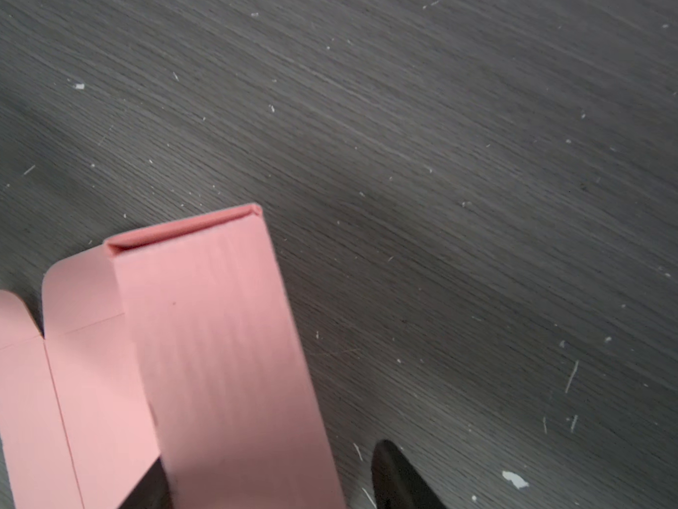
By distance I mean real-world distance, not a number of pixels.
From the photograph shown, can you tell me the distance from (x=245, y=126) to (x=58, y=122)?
0.384 feet

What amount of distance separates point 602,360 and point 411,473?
6.30 inches

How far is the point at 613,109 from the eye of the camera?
20.1 centimetres

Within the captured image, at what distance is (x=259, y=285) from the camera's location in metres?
0.08

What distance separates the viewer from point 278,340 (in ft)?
0.27

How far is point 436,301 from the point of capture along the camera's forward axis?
188 mm

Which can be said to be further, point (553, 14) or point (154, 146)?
point (553, 14)

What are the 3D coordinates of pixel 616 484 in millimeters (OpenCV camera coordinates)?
(135, 107, 188)

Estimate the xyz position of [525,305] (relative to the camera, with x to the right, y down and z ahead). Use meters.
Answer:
(0.094, 0.025, 0.191)

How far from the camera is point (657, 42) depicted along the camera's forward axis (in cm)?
20.5

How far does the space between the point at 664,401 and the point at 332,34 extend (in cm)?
24.6

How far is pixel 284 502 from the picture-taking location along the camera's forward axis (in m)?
0.08

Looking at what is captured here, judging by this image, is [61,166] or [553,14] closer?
[61,166]

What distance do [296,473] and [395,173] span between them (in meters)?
0.15

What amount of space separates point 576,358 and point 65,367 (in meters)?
0.28

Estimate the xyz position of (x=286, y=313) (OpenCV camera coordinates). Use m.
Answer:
(-0.014, 0.015, 0.085)

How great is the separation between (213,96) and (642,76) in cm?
22.6

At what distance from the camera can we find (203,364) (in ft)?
0.25

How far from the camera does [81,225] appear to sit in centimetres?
17.7

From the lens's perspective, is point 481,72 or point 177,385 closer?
point 177,385

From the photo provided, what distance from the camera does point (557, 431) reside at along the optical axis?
18.7 centimetres
